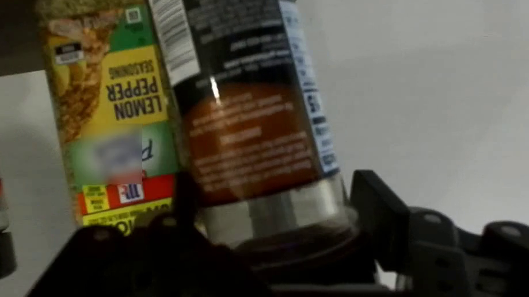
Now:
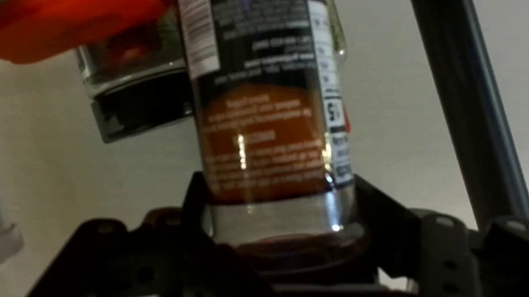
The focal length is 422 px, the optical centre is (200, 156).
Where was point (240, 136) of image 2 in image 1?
moved
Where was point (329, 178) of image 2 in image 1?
moved
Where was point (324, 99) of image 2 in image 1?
moved
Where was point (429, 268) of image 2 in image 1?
on the gripper
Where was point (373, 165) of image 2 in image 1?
hidden
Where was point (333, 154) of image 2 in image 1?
moved
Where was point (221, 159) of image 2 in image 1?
moved
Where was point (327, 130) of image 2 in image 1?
moved
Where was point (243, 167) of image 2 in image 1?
moved
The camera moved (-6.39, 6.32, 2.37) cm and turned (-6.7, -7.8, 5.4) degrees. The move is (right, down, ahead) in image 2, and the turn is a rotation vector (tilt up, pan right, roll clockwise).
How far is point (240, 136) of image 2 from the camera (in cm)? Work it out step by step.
Match in image 1: it moved, so can't triangulate
Estimated depth ≈ 12.3 cm
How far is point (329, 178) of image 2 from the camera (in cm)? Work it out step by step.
Match in image 1: it moved, so can't triangulate
Estimated depth ≈ 12.3 cm
